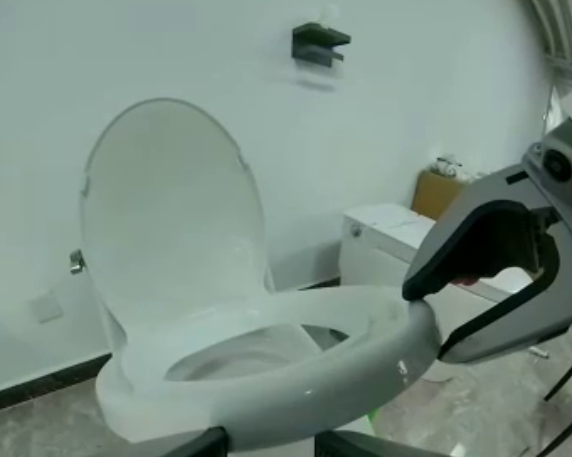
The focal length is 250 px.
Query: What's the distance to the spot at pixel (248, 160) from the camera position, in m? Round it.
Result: 0.84 meters
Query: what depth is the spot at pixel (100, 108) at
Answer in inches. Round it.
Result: 22 inches
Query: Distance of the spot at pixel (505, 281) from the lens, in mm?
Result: 616 millimeters
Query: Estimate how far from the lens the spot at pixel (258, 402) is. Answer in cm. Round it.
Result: 8 centimeters
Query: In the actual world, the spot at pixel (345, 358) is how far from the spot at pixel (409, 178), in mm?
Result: 1443 millimeters
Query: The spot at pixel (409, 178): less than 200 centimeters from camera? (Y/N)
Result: Y
